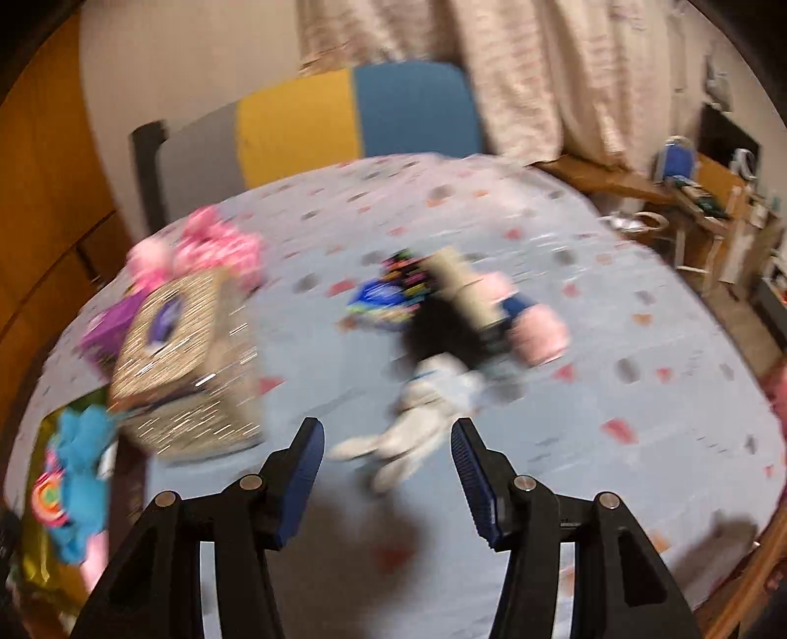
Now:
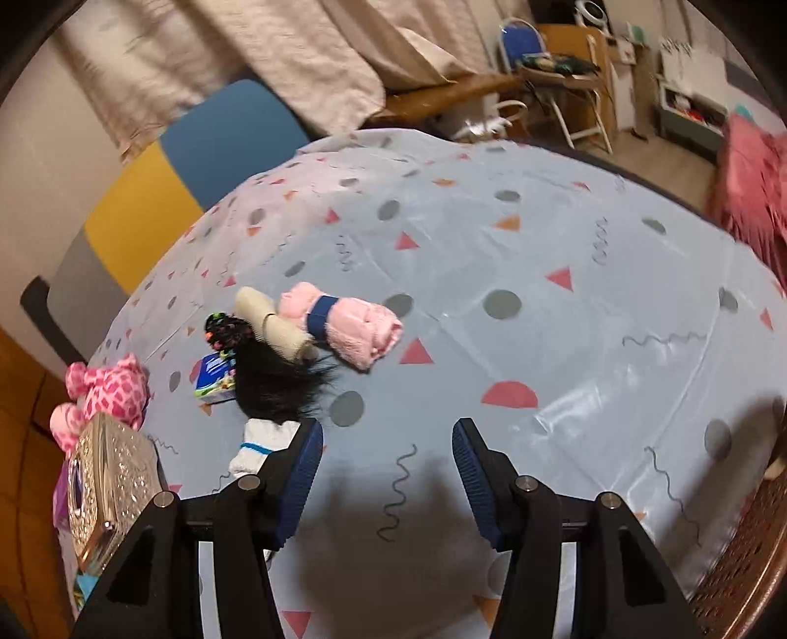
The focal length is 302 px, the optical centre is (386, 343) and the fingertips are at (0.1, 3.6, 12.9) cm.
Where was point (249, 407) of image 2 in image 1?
[418, 347]
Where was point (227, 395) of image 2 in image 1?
[385, 325]
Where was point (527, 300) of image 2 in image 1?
[642, 376]
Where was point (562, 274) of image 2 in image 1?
[666, 371]
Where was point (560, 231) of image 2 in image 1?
[673, 342]
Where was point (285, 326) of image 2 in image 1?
[480, 301]
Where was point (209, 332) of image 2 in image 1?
[399, 265]
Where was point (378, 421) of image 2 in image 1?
[527, 409]
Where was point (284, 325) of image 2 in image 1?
[483, 299]
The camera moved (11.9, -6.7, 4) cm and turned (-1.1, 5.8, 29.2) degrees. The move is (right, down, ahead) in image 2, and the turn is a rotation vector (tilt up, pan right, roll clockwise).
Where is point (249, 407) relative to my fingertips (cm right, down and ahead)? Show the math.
In image 1: (418, 347)
Lens distortion: too large to triangulate
Estimated depth: about 22.4 cm
Right of the camera: about -11.2 cm
Down from the camera: about 5.2 cm
Offset = (right, down, depth) - fingertips = (-11.2, 5.2, 22.4) - (0.1, 3.6, 12.9) = (-11.3, 1.6, 9.5) cm
Between the fingers? no
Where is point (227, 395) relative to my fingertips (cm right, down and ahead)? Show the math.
In image 1: (385, 325)
Lens distortion: too large to triangulate
Estimated depth: about 27.6 cm
Right of the camera: about -16.3 cm
Down from the camera: about 5.3 cm
Offset = (right, down, depth) - fingertips = (-16.3, 5.3, 27.6) - (0.1, 3.6, 12.9) = (-16.4, 1.7, 14.7) cm
Between the fingers? no
